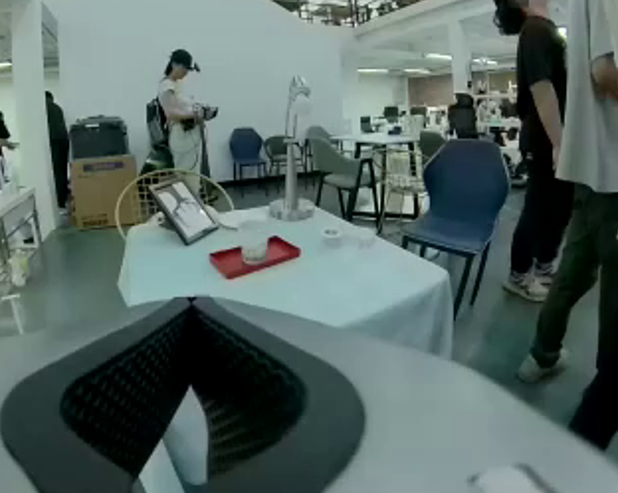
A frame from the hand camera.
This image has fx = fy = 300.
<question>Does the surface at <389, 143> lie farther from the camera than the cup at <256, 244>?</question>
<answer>yes</answer>
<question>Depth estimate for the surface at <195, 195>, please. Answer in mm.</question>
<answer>approx. 864 mm</answer>
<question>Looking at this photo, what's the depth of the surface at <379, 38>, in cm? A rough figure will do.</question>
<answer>approx. 453 cm</answer>
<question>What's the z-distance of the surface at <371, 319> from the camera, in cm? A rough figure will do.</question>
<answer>approx. 56 cm</answer>
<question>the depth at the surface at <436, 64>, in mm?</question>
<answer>approx. 4659 mm</answer>
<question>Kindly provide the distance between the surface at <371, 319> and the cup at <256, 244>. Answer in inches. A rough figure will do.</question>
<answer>approx. 11 in</answer>
